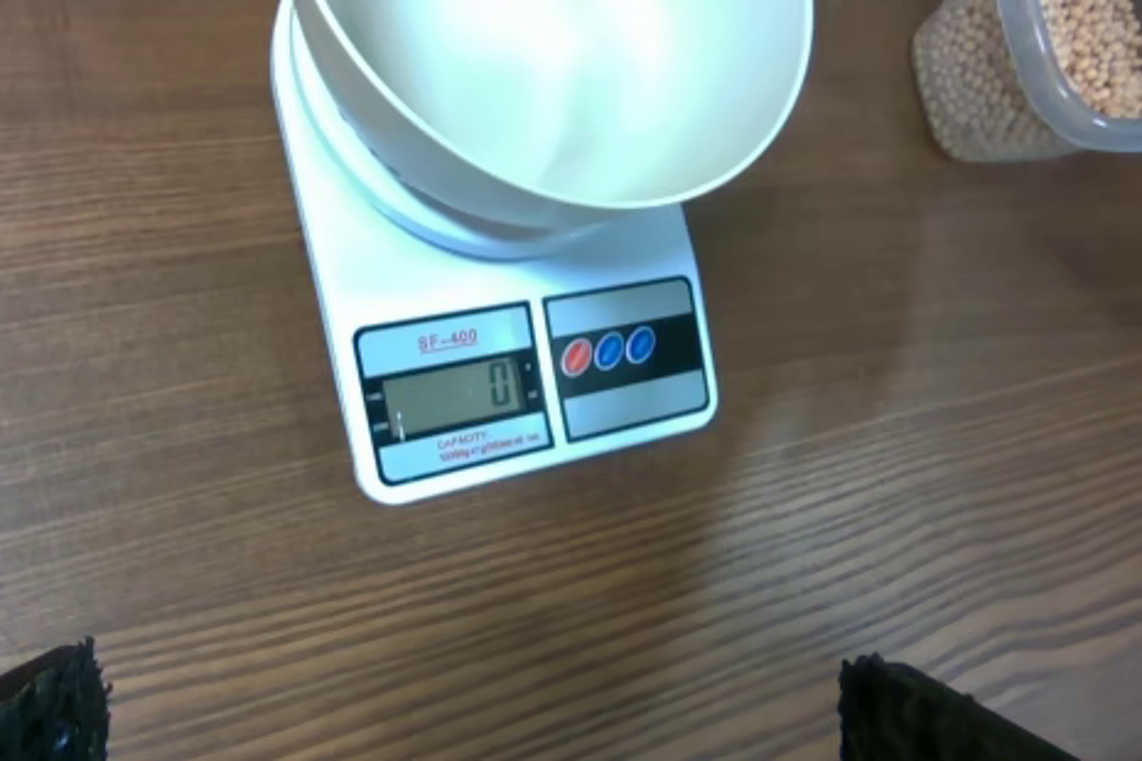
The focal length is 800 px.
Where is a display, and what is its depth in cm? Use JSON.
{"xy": [455, 396], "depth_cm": 28.3}
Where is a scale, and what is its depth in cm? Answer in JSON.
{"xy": [521, 337], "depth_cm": 29.3}
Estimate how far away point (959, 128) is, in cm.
39.6
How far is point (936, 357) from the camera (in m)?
0.395
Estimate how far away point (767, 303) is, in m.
0.361
